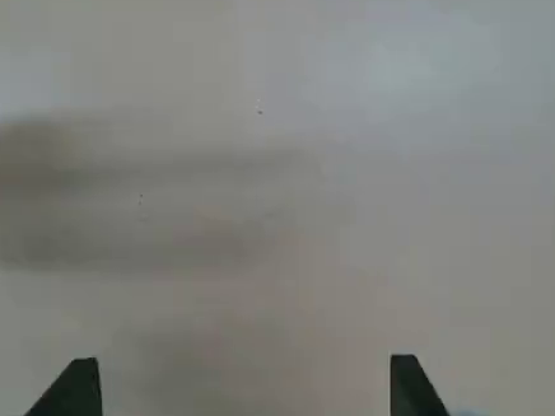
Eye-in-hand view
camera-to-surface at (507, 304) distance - 538mm
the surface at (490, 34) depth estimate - 487mm
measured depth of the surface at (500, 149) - 508mm
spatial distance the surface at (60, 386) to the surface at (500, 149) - 482mm
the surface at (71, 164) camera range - 550mm
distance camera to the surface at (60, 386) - 142mm
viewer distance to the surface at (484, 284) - 536mm
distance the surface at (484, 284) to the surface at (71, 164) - 473mm
